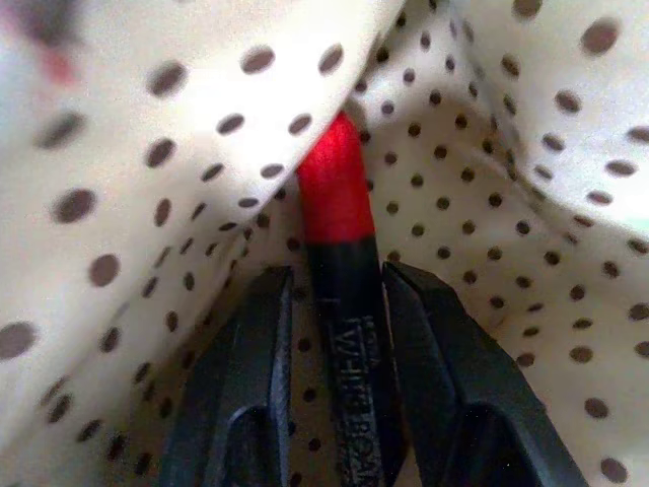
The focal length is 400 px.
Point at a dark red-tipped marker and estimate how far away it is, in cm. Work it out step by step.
Position in the image: (339, 225)
Edge pixels: (316, 306), (381, 297)
Span in the image = sqrt((381 - 316)^2 + (306 - 297)^2) = 66 px
True span ≈ 1.6 cm
Depth = focal length * true span / span in the image = 400 * 1.6 / 66 = 9.7 cm
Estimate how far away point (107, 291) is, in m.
0.064
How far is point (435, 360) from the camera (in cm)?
6.8
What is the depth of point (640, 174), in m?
0.072
